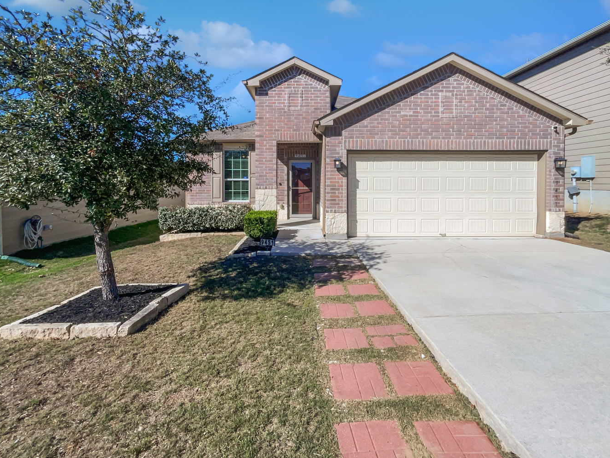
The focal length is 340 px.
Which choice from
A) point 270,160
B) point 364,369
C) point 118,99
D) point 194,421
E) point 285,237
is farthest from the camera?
point 270,160

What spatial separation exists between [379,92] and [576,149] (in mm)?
10849

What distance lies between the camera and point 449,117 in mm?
9206

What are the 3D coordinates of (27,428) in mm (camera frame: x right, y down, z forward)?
(-2057, 1476, 2447)

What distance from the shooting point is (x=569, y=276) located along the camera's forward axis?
566 cm

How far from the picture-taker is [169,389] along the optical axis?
2.86 meters

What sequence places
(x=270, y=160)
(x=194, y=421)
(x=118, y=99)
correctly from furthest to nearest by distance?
(x=270, y=160)
(x=118, y=99)
(x=194, y=421)

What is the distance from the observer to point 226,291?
540cm

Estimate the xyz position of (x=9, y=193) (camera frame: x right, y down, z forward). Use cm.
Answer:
(-328, -39, 371)

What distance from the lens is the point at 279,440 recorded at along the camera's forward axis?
2259 millimetres

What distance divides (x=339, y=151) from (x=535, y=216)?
5.85m

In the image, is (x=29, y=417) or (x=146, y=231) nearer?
(x=29, y=417)

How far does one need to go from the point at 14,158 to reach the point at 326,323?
12.7 ft

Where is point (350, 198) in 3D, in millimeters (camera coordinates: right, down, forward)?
(1268, -851, 9429)

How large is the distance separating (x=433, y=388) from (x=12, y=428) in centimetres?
327

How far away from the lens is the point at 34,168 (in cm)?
357

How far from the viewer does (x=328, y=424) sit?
94.7 inches

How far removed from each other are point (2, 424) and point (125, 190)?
2404 millimetres

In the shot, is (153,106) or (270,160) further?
(270,160)

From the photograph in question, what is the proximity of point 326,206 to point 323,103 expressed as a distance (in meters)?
4.94

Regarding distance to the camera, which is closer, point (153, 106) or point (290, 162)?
point (153, 106)

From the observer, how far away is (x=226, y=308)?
4707 millimetres

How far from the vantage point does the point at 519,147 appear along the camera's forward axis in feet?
30.2
